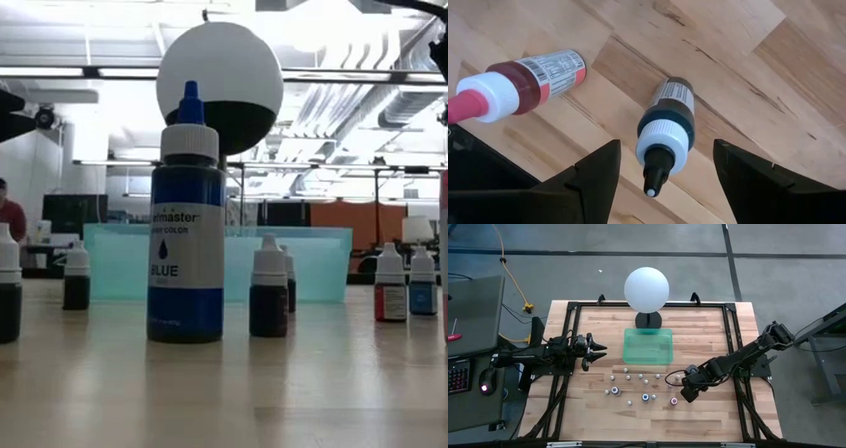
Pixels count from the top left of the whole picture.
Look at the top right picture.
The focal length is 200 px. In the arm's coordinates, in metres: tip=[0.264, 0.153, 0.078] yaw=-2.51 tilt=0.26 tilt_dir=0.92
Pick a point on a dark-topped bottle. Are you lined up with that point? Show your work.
Dark-topped bottle: pixel (667, 129)
Going straight down, the gripper lands at: (669, 147)
Offset right in the picture ≈ -0.002 m
Offset up in the picture ≈ 0.011 m
Picture right, in the arm's axes = (cos(yaw), sin(yaw)) = (cos(-2.51), sin(-2.51)) = (-0.807, -0.590)
Picture up, in the arm's axes = (-sin(yaw), cos(yaw)) = (0.590, -0.807)
Move = offset right * picture right + offset up * picture up = -0.002 * (-0.807, -0.590) + 0.011 * (0.590, -0.807) = (0.008, -0.008) m
Target = tip + move = (0.264, 0.153) + (0.008, -0.008) = (0.272, 0.145) m
Length of the move = sqrt(0.008^2 + (-0.008)^2) = 0.011 m
Lined up (within 0.02 m)? 0.011 < 0.02, so yes
